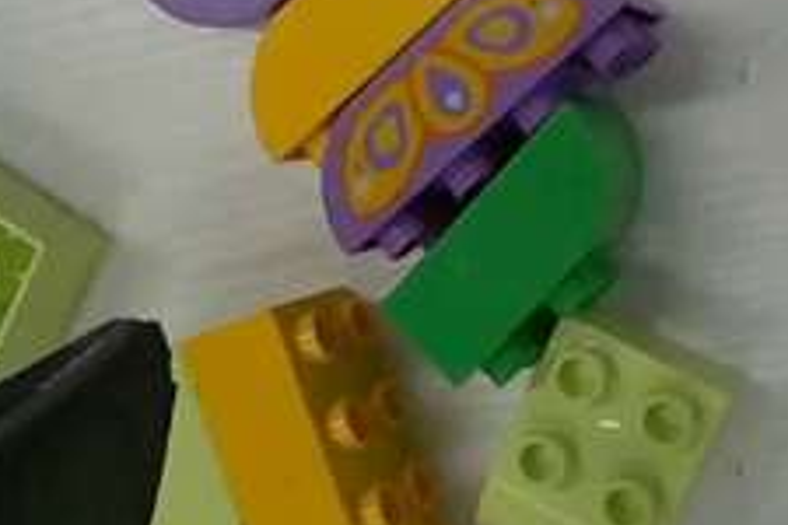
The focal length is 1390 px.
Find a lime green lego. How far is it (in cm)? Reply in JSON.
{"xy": [625, 411], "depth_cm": 23.1}
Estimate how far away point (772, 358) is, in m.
0.241
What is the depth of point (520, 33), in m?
0.218
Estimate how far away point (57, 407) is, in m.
0.120
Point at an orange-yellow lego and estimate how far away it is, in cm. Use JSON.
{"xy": [330, 481], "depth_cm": 23.1}
